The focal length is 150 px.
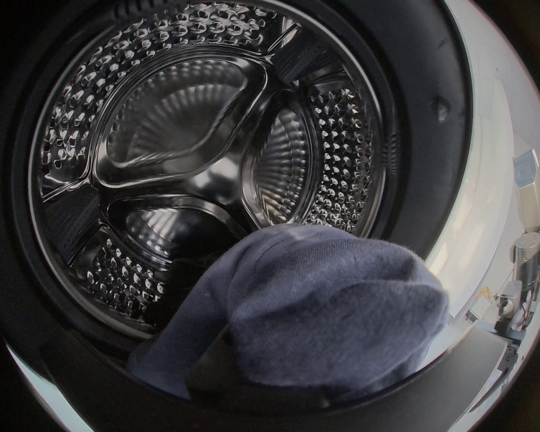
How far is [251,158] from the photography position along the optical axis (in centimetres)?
26.5

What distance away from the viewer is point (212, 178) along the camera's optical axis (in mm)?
245

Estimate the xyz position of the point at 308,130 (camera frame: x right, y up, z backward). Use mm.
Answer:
(91, 206, -317)

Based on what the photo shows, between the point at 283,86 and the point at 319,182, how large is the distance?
24.6 cm

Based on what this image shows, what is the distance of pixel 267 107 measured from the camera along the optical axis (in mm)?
246

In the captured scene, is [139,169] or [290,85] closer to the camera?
[139,169]

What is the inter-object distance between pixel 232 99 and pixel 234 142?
0.263 feet

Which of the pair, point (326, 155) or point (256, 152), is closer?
point (256, 152)

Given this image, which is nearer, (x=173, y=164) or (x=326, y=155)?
(x=173, y=164)

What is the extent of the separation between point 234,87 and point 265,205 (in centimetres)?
25.5

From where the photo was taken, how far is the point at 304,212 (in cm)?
40.3

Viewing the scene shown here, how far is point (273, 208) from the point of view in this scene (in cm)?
37.0

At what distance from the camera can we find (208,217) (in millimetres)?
276

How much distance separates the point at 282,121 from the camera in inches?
11.49

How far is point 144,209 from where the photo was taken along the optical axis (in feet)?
0.740

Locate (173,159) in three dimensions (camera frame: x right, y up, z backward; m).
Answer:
(-0.159, 0.093, -0.205)

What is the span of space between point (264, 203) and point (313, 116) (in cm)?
23.6

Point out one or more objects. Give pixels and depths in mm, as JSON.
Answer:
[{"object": "drum", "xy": [185, 140], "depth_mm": 200}]
